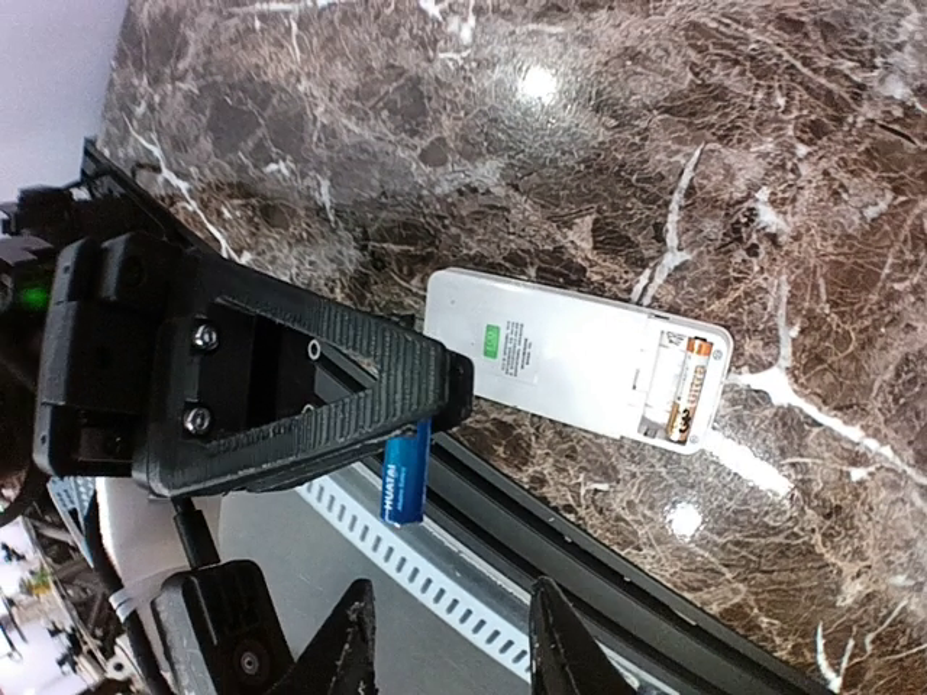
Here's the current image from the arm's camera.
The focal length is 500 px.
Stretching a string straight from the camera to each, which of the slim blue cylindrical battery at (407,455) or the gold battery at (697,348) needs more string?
The gold battery.
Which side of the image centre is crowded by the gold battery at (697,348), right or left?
Right.
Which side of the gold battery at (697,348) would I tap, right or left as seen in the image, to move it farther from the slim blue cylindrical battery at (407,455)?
Left.
